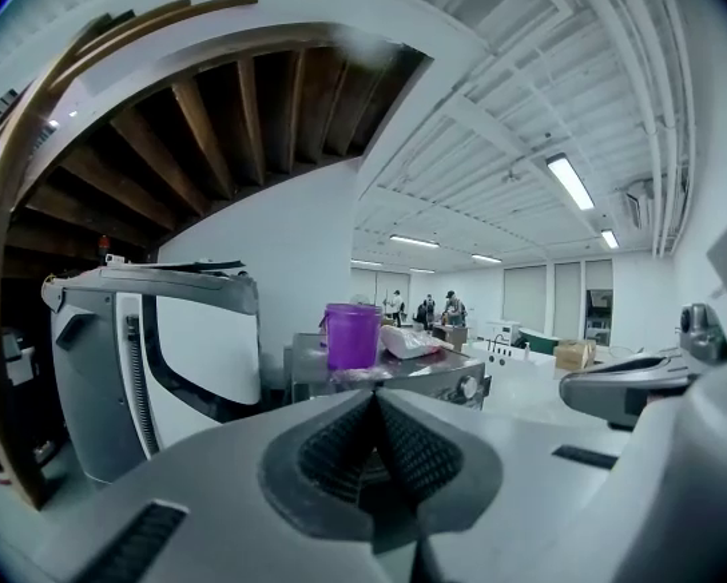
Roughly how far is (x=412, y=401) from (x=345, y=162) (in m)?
2.225

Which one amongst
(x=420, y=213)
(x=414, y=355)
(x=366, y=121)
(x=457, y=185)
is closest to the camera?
(x=414, y=355)

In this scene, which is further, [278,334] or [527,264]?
[527,264]

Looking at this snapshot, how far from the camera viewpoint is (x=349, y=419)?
8.4 centimetres

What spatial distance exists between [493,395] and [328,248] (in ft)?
9.787

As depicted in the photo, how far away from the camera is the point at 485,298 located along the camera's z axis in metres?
5.388

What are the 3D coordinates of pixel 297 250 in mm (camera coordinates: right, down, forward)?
(-595, -366, 1750)

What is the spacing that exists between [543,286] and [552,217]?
2.782 metres

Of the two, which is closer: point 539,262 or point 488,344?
point 488,344

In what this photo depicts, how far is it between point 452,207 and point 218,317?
3.441 m

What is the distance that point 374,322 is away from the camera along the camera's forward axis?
52.5 cm

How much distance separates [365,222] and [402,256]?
1.471 meters

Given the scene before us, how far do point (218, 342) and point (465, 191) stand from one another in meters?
3.097

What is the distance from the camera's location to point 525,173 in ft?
5.165

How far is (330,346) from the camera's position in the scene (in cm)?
52.6

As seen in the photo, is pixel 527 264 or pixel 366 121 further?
pixel 527 264

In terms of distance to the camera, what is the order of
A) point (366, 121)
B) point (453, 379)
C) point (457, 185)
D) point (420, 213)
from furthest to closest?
point (420, 213) → point (457, 185) → point (366, 121) → point (453, 379)

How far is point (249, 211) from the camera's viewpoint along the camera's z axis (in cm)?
153.1

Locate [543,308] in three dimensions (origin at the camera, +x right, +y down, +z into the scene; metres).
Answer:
(4.873, 0.461, 4.364)

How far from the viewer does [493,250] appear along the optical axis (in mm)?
4597

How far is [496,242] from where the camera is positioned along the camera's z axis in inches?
161.15

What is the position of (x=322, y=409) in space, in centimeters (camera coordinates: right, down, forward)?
(-1.8, 5.3, 8.2)

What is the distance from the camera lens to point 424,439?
0.217 feet
